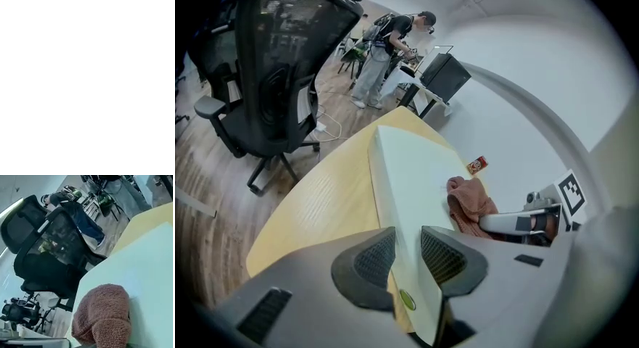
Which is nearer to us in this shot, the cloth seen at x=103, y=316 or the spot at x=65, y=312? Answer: the cloth seen at x=103, y=316
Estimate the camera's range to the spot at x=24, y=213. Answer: ~0.536 m
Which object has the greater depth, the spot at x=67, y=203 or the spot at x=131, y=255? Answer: the spot at x=67, y=203
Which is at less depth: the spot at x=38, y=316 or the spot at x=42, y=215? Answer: the spot at x=42, y=215
